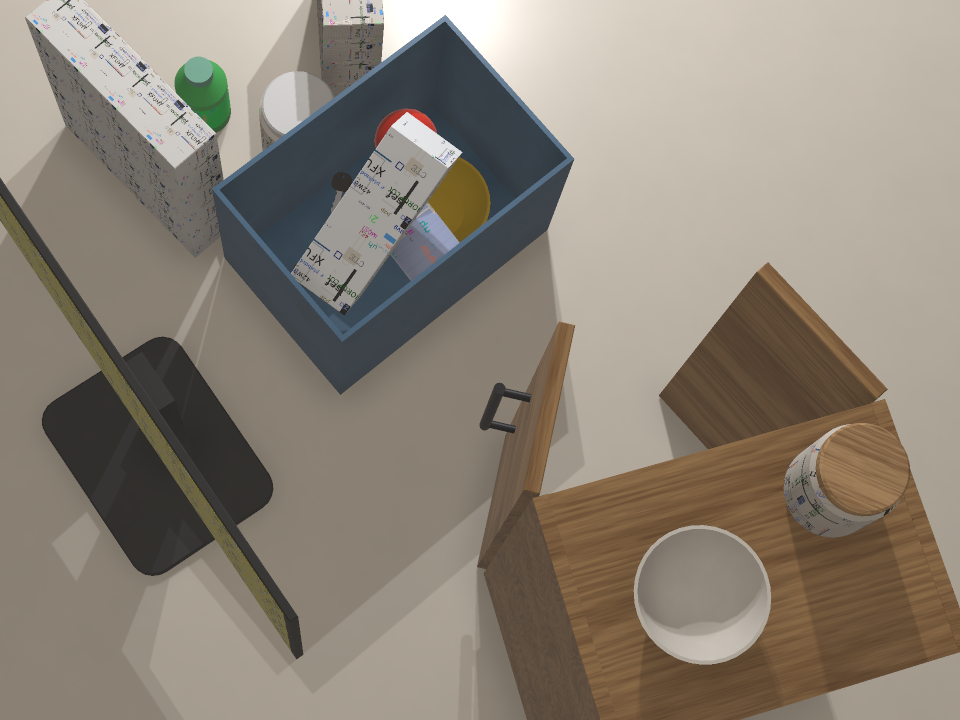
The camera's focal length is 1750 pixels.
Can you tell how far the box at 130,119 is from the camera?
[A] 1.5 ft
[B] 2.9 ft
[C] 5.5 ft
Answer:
C
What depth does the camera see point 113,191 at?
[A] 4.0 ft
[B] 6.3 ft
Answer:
B
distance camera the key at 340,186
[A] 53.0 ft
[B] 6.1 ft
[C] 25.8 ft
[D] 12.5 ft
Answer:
B
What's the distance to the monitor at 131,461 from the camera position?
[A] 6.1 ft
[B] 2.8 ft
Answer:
A
